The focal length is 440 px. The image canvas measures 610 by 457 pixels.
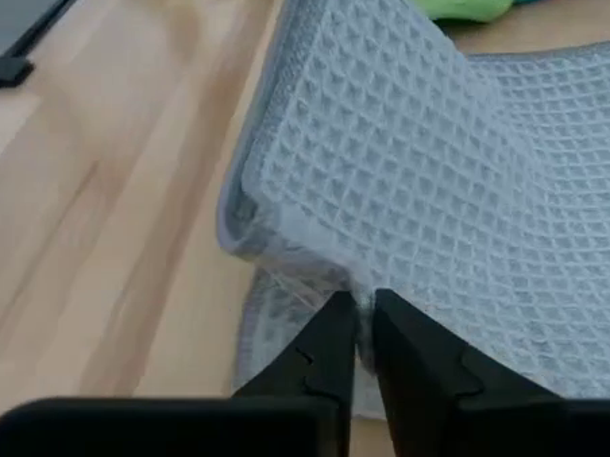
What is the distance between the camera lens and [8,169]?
0.252 metres

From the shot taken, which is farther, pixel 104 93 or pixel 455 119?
pixel 104 93

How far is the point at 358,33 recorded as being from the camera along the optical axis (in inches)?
5.40

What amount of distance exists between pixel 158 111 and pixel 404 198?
17.8cm

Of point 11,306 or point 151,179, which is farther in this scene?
point 151,179

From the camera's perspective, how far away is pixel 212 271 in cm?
18.5

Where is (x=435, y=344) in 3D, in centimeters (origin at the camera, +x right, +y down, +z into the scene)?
(2.2, 2.0, 7.4)

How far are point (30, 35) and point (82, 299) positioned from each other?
27.5 cm

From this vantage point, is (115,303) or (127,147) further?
(127,147)

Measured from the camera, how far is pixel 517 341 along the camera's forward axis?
0.138m

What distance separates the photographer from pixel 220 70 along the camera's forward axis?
0.909ft

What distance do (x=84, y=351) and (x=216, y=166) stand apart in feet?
0.340

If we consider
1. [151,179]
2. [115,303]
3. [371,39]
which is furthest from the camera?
[151,179]

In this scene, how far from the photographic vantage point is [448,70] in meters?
0.156

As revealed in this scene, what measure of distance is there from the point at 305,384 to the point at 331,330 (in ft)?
0.067

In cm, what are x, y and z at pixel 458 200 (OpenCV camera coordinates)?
(5.5, -1.0, 15.3)

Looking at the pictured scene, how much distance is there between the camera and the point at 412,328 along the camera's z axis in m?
0.081

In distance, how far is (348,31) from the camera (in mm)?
137

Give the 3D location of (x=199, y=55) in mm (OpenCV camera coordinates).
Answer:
(-70, -115, 292)

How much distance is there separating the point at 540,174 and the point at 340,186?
3.88 inches

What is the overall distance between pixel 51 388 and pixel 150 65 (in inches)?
8.42

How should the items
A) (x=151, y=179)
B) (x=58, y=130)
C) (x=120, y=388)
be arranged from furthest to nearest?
1. (x=58, y=130)
2. (x=151, y=179)
3. (x=120, y=388)

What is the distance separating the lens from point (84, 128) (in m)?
0.264
